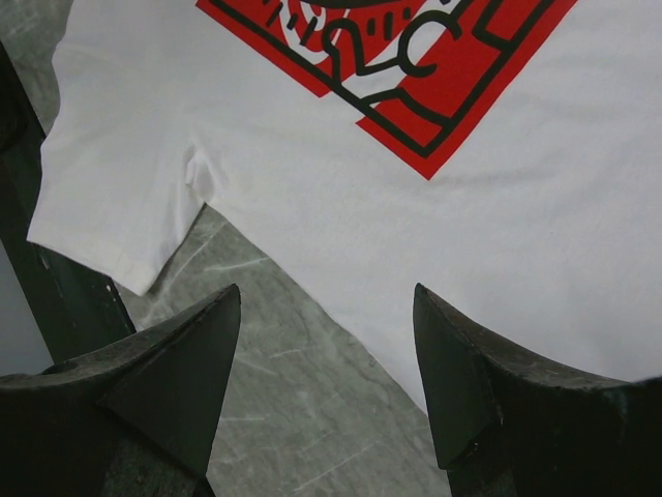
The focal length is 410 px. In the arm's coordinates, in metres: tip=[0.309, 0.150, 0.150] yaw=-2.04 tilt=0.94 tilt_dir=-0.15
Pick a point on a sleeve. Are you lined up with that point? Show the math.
Sleeve: at (118, 207)
Spot straight below the gripper: (412, 273)
Offset right in the image ≈ -0.280 m
Offset up in the image ≈ 0.053 m
Image right, in the arm's axes = (cos(yaw), sin(yaw)) = (cos(-2.04), sin(-2.04)) = (-0.452, -0.892)
Image up, in the arm's axes = (-sin(yaw), cos(yaw)) = (0.892, -0.452)
Move = offset right × image right + offset up × image up = -0.280 × (-0.452, -0.892) + 0.053 × (0.892, -0.452) = (0.174, 0.226) m
Target = tip + move = (0.309, 0.150) + (0.174, 0.226) = (0.483, 0.376) m
Length of the move = √(0.174² + 0.226²) = 0.285 m
Lined up (within 0.02 m)? 0.285 ≥ 0.02, so no
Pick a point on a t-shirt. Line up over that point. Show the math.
T-shirt: at (460, 147)
Spot straight below the gripper: (412, 273)
Offset right in the image ≈ 0.031 m
Offset up in the image ≈ 0.082 m
Image right, in the arm's axes = (cos(yaw), sin(yaw)) = (cos(-2.04), sin(-2.04)) = (-0.452, -0.892)
Image up, in the arm's axes = (-sin(yaw), cos(yaw)) = (0.892, -0.452)
Move = offset right × image right + offset up × image up = 0.031 × (-0.452, -0.892) + 0.082 × (0.892, -0.452) = (0.059, -0.065) m
Target = tip + move = (0.309, 0.150) + (0.059, -0.065) = (0.368, 0.085) m
Length of the move = √(0.059² + (-0.065)²) = 0.088 m
Lined up to begin with (within 0.02 m)? 0.088 ≥ 0.02, so no
